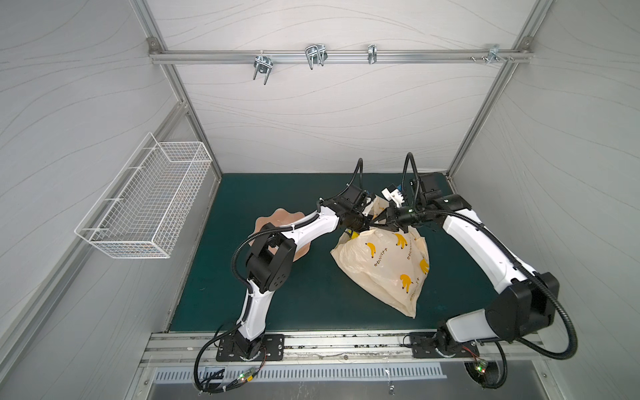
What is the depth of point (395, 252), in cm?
77.9
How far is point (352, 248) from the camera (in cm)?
74.7
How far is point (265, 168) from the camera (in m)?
1.239
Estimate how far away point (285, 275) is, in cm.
54.3
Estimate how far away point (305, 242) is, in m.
0.582
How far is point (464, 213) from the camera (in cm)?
55.0
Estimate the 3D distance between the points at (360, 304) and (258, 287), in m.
0.397
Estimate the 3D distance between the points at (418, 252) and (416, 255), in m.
0.013
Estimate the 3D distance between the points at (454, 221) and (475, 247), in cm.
6.7
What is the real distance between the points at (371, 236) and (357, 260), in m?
0.085
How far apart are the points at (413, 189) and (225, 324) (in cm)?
69.1
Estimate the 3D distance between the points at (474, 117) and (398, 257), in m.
0.719
